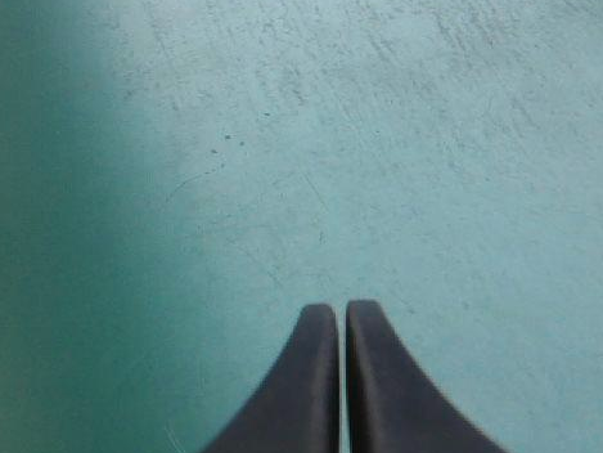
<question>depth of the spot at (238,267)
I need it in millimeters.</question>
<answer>322 millimeters.</answer>
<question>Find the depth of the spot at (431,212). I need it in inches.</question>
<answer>13.2 inches.</answer>
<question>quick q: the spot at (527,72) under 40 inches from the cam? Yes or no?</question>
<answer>Yes.</answer>
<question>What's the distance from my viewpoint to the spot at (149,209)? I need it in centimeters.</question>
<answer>34.9 centimeters.</answer>
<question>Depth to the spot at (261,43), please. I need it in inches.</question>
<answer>17.1 inches.</answer>
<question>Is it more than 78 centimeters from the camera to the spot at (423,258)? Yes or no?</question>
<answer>No.</answer>
